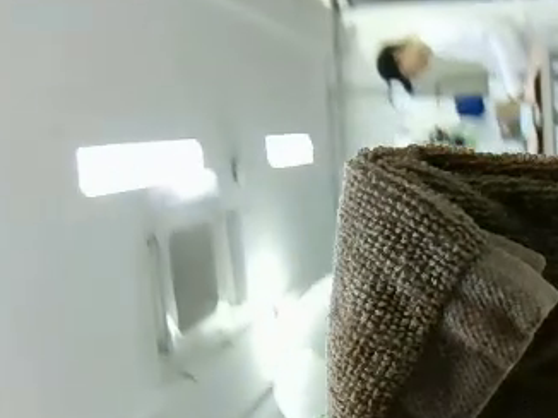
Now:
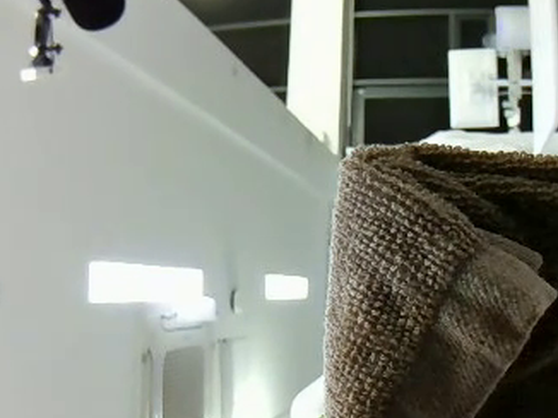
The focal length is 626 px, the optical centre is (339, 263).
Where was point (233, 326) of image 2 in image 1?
[238, 198]
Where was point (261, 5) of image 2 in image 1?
out of view
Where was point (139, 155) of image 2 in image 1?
[117, 34]
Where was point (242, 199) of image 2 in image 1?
[233, 64]
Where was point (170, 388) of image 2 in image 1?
[180, 269]
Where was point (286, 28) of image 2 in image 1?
out of view
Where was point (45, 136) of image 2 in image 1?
[12, 32]
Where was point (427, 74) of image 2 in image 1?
out of view
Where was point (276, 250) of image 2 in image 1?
[275, 112]
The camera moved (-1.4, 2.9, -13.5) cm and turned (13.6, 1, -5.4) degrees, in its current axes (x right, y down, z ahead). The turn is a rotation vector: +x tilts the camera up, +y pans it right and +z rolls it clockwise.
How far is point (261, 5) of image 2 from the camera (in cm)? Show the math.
Same point in image 1: out of view, so can't triangulate
Depth ≈ 529.6 cm
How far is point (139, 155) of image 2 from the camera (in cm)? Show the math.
Same point in image 1: (117, 34)
Lens distortion: too large to triangulate
Depth ≈ 280.6 cm
